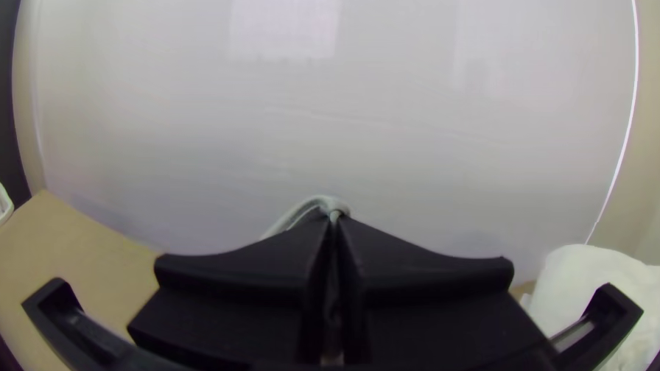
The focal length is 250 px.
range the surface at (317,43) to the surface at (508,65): 30.0cm
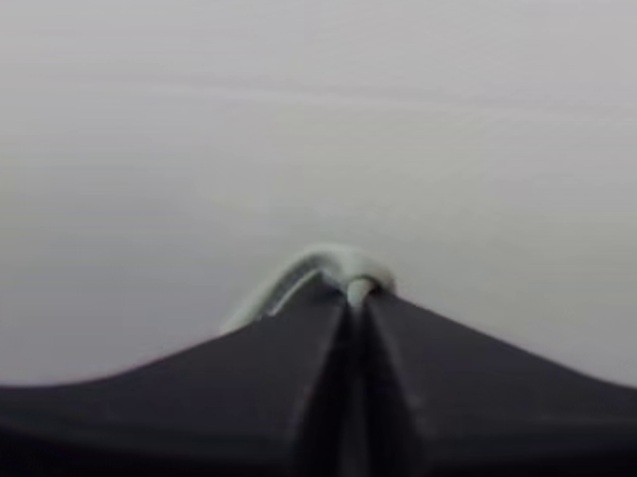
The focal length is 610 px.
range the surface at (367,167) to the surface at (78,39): 20.6cm
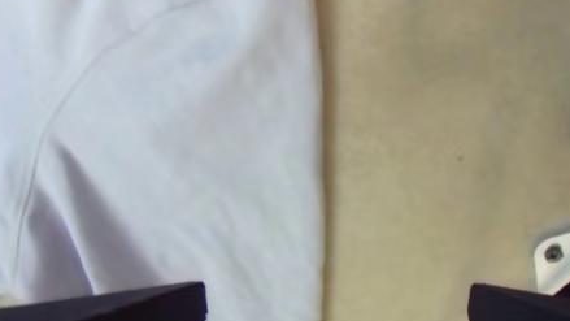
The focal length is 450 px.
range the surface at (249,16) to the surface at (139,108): 5.9cm
